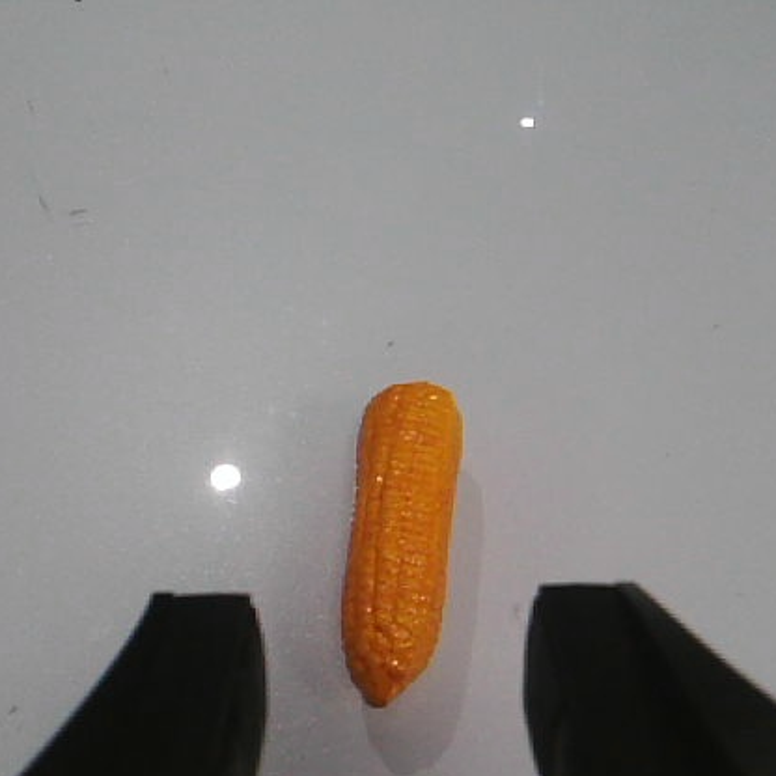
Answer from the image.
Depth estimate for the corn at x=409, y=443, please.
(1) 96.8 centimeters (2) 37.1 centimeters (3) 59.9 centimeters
2

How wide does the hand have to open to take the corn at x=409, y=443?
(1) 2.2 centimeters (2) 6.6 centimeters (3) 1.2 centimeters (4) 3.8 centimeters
4

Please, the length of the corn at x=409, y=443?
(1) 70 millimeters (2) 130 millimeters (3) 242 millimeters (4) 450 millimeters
2

